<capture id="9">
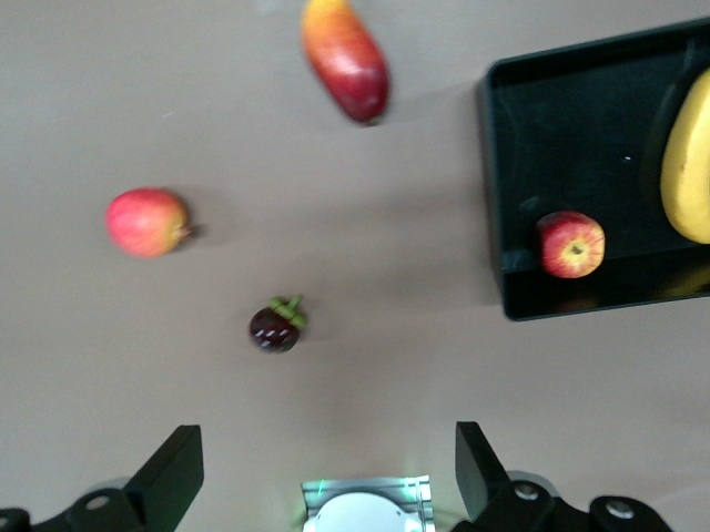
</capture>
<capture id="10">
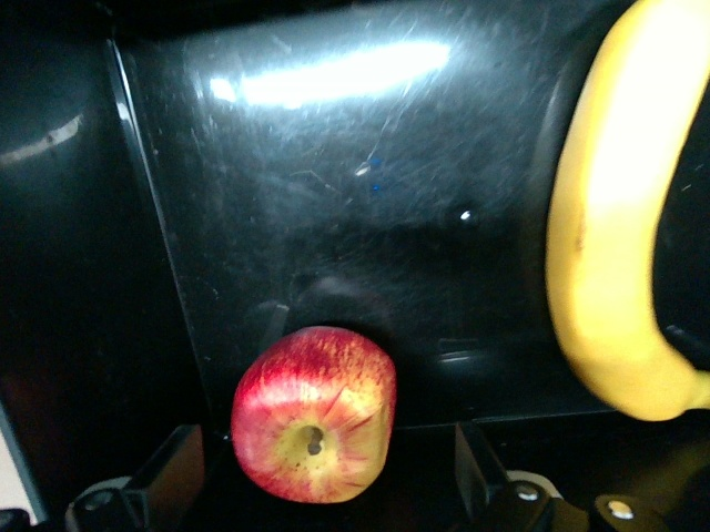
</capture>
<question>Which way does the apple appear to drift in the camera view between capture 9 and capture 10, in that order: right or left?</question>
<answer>left</answer>
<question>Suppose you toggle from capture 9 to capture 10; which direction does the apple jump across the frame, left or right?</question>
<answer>left</answer>
